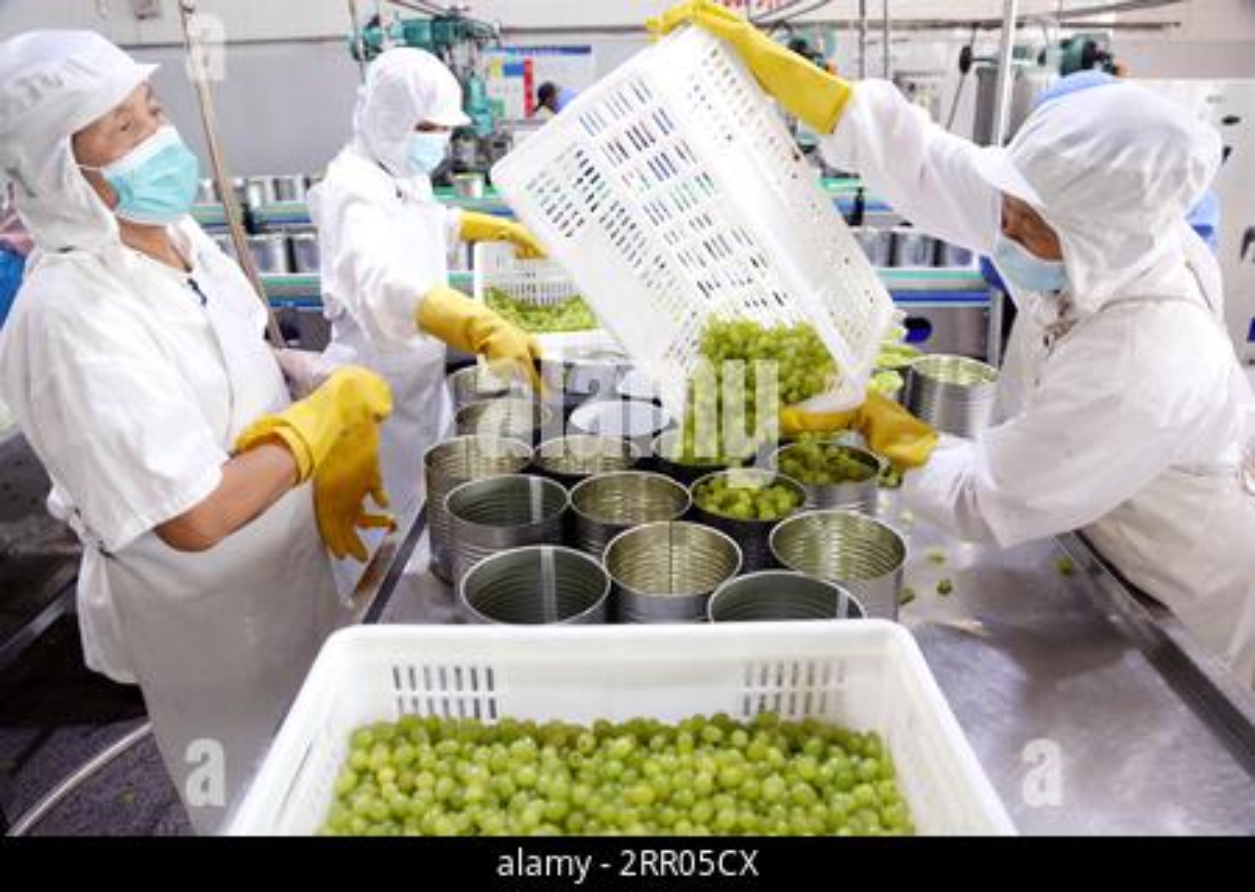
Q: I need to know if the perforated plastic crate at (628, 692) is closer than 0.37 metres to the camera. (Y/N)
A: N
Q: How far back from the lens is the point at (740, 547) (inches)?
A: 41.4 inches
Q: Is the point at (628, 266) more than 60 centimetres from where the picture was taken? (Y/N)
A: Y
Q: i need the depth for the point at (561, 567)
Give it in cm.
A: 104.1 centimetres
